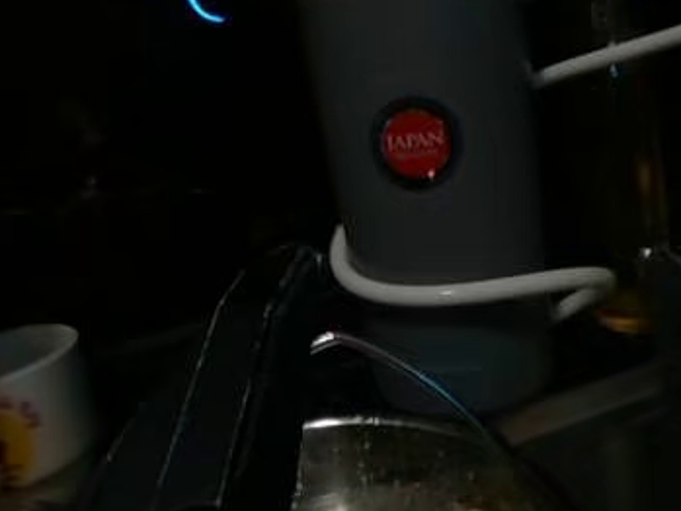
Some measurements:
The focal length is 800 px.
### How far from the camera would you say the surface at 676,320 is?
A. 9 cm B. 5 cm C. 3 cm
A.

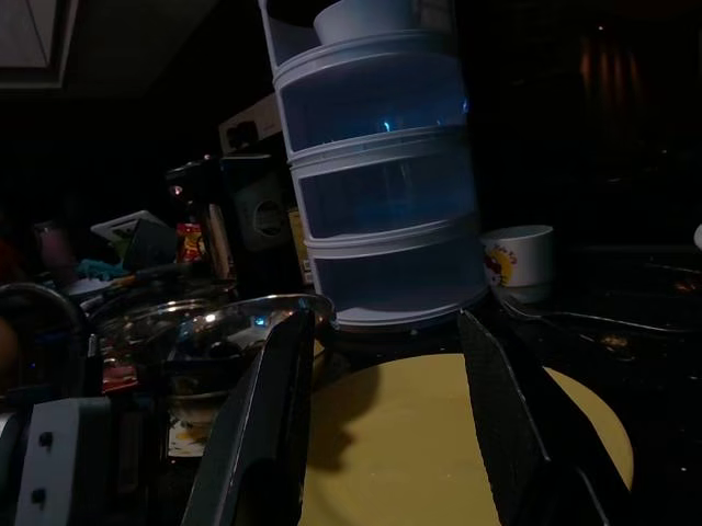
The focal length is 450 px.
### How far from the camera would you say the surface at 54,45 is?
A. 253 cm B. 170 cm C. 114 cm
C.

